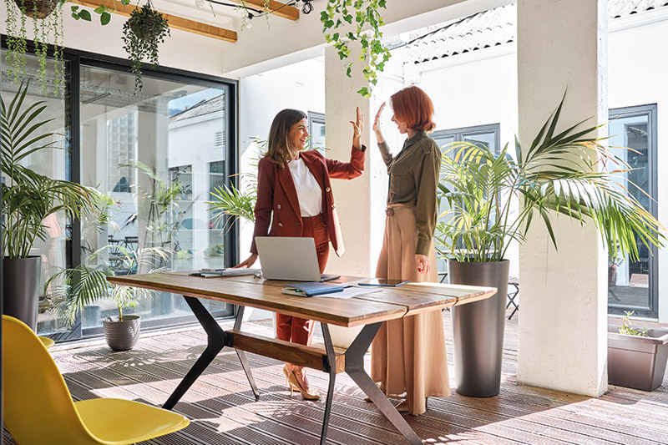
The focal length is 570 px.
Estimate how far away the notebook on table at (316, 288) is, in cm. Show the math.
Opposite edges: (282, 290), (343, 288)
Actual size ≈ 24.1 cm
Size in the image = sqrt((343 - 282)^2 + (290 - 288)^2) = 61 px
Distance = focal length * actual size / size in the image = 570 * 24.1 / 61 = 225.2 cm
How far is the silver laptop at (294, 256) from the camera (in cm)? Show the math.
Opposite edges: (255, 237), (323, 280)
Actual size ≈ 35.6 cm
Size in the image = sqrt((323 - 255)^2 + (280 - 237)^2) = 80 px
Distance = focal length * actual size / size in the image = 570 * 35.6 / 80 = 253.7 cm
